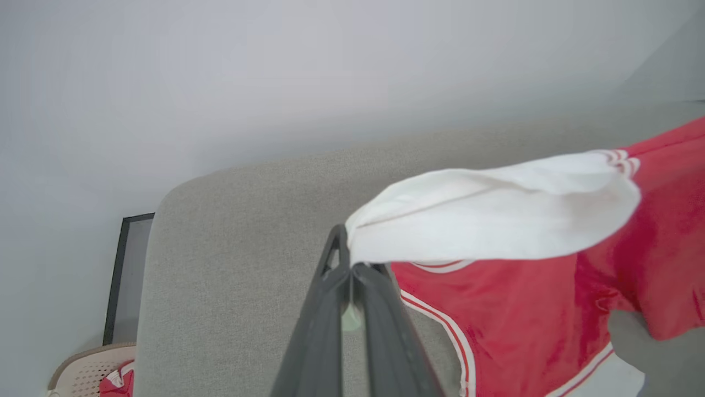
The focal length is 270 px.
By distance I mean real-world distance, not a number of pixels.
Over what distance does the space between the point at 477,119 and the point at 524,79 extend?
0.371 ft

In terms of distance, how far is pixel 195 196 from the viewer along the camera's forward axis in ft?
1.418

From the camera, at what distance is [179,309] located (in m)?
0.350

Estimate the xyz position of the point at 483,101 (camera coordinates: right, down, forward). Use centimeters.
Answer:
(26.4, -17.5, 53.6)

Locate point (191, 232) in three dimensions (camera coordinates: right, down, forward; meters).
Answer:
(-0.240, 0.065, 0.401)

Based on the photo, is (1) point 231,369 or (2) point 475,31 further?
(2) point 475,31

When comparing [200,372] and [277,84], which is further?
[277,84]

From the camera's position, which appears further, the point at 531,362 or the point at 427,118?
the point at 427,118

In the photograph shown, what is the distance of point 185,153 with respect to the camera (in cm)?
61.3

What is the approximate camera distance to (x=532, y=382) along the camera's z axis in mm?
298

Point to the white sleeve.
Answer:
[484, 215]

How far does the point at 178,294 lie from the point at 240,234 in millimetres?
112

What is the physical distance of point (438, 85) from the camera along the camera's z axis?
49.4cm

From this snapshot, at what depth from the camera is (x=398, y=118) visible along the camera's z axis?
0.561 metres

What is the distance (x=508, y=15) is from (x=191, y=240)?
570 mm

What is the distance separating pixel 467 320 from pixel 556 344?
106mm

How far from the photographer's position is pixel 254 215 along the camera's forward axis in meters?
0.403

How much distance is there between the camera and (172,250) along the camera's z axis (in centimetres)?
39.1
